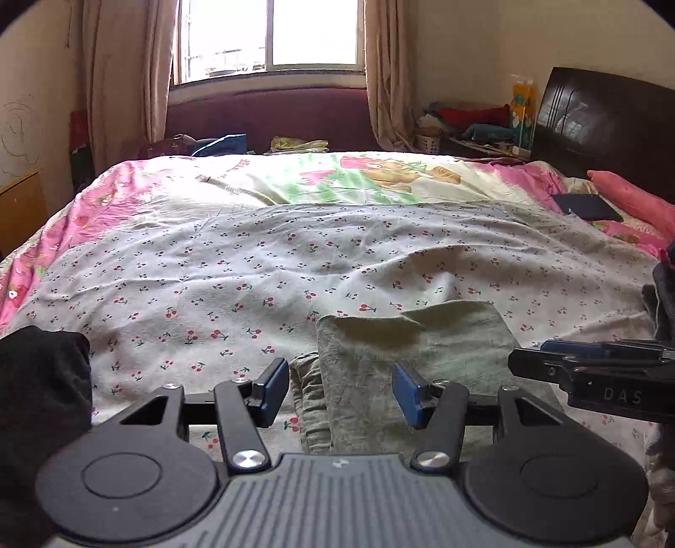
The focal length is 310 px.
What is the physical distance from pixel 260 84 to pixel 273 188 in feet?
5.51

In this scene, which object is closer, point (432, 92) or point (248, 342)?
point (248, 342)

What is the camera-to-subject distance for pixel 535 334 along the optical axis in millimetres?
311

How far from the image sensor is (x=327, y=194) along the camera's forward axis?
2.074 ft

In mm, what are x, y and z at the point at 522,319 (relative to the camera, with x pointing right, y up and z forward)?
(220, -33, 333)

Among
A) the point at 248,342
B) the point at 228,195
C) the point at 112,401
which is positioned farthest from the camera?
the point at 228,195

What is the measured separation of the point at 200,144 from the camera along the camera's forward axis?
158.0 cm

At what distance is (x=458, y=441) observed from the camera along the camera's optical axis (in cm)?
6.3

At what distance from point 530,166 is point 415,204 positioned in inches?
32.80

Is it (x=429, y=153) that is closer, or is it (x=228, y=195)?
(x=228, y=195)

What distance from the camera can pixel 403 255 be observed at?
1.357 ft

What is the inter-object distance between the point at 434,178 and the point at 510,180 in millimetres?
286

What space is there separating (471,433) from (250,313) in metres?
0.25

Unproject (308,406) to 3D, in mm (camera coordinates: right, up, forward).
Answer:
(-23, -83, 220)

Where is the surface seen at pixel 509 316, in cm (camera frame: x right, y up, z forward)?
(20.3, -2.9, 33.9)

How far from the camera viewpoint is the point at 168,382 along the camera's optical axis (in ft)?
0.77

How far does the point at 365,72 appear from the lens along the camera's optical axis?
179.0cm

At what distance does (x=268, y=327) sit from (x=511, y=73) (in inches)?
82.72

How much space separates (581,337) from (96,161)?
2523mm

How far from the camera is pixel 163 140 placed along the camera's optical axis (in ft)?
5.01

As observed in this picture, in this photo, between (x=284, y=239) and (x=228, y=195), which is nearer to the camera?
(x=284, y=239)

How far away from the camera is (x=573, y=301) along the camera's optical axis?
352 millimetres

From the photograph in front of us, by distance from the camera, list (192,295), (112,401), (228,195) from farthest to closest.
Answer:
(228,195), (192,295), (112,401)
